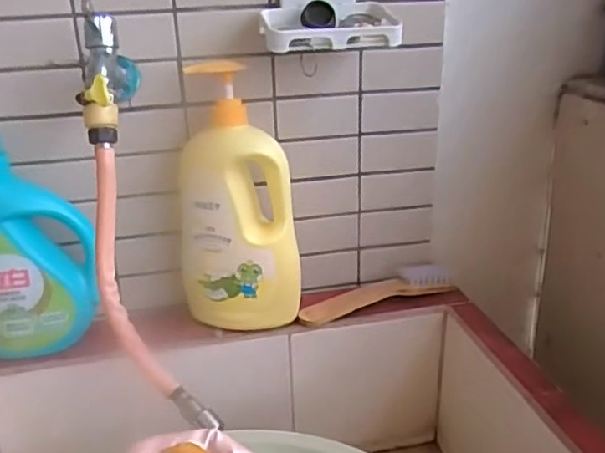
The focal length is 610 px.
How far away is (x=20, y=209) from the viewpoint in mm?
610

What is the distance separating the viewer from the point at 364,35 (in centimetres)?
58.2

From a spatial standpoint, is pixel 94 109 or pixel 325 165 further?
pixel 325 165

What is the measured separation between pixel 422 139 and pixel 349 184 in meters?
0.103

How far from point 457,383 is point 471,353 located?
51mm

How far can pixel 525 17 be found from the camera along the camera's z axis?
698 millimetres

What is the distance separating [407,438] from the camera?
0.792 meters

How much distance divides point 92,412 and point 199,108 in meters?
0.368

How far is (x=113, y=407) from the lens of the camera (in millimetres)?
715

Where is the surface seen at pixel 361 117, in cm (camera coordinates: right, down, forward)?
(6.7, -12.5, 70.2)

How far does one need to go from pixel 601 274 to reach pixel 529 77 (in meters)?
0.247

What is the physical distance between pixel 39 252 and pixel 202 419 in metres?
0.256

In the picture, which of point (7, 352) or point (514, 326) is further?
point (514, 326)

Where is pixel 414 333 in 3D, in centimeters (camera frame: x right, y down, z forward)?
(13.3, 12.7, 72.9)

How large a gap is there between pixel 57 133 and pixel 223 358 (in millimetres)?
298

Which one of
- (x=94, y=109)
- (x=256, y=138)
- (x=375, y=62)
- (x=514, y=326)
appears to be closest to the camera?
(x=94, y=109)

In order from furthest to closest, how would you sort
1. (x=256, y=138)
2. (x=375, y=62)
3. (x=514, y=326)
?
(x=514, y=326), (x=375, y=62), (x=256, y=138)

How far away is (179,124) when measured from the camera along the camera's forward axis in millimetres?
668

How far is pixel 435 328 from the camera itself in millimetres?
732

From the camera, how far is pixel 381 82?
692 mm

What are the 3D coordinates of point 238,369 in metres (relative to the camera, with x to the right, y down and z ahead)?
(-0.071, 0.160, 0.689)

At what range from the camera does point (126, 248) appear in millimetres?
708

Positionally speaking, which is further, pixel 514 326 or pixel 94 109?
pixel 514 326
